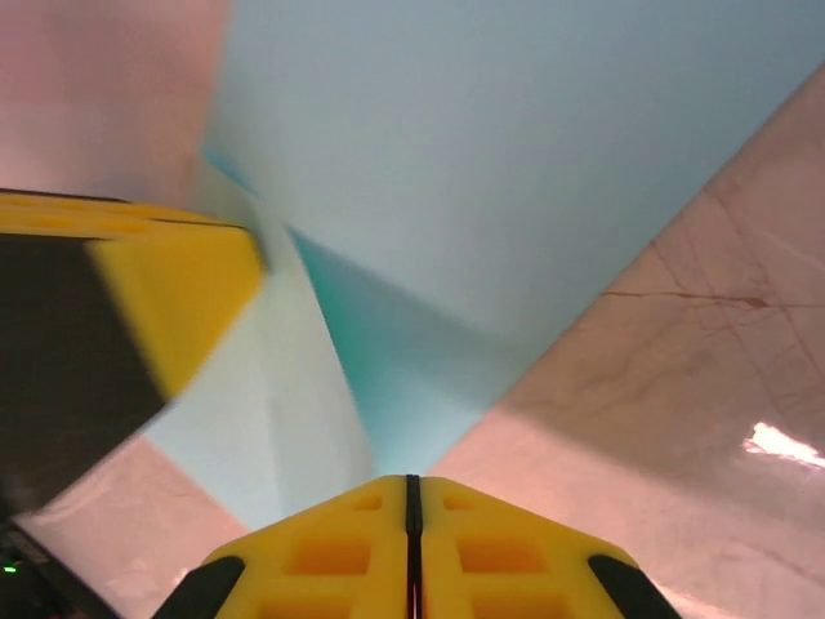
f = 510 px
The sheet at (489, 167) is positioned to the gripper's right.
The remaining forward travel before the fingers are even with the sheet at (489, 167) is 23 millimeters.
